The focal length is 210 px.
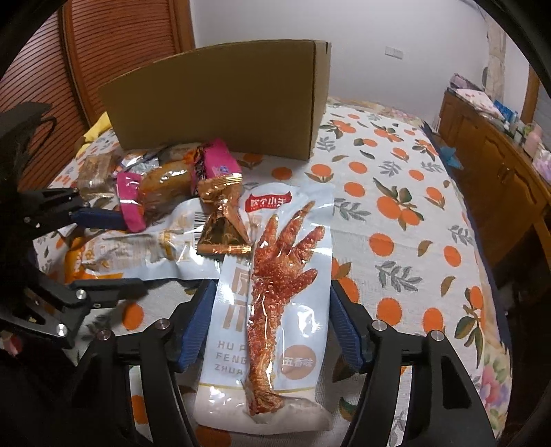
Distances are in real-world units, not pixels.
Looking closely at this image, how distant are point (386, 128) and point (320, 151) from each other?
0.153m

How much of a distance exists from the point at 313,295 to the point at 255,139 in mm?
170

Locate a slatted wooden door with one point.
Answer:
(96, 45)

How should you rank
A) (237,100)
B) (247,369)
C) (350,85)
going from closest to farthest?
(247,369) → (237,100) → (350,85)

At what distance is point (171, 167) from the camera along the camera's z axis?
0.162m

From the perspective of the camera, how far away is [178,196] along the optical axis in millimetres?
165

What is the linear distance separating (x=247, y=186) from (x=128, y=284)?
12.9cm

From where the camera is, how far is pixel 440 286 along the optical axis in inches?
4.50

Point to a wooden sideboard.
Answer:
(496, 151)

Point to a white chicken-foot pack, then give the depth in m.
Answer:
(275, 285), 0.095 m

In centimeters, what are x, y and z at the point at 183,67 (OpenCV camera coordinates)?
(-8.4, -15.5, 14.9)

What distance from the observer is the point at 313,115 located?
0.168m

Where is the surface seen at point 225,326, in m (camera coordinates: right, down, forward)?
(-0.021, 0.046, 0.090)

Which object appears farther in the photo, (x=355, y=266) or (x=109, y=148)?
(x=109, y=148)

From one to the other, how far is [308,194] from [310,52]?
0.377 feet

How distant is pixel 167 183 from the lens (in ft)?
0.513

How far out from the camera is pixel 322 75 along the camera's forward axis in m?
0.177

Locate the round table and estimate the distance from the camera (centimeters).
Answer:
(396, 213), 16.0 centimeters

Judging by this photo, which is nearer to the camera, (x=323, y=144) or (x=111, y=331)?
(x=111, y=331)

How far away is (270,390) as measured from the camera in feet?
0.220

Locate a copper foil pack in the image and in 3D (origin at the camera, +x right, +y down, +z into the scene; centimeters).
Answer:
[222,219], at (-2.8, -0.5, 12.1)

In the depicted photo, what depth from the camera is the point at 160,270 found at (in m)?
0.127
